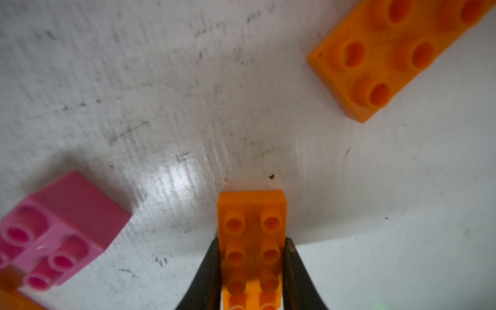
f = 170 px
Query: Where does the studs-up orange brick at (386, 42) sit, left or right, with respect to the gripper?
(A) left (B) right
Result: B
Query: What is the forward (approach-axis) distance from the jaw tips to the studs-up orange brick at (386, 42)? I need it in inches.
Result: 0.4 inches
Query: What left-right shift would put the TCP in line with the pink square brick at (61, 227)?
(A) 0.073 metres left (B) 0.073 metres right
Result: A
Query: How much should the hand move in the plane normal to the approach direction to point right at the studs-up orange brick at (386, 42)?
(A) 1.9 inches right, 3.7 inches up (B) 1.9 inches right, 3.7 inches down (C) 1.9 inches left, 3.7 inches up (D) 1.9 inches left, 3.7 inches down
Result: A
